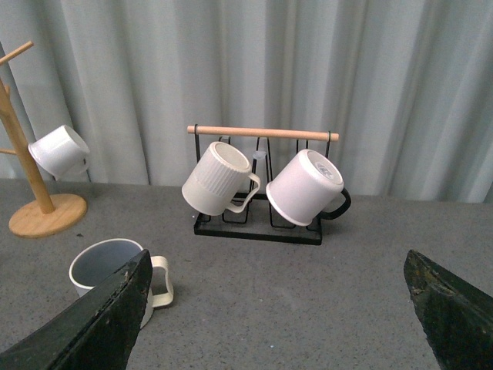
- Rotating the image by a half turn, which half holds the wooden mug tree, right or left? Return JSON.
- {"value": "right"}
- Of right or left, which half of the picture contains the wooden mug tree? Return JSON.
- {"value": "left"}
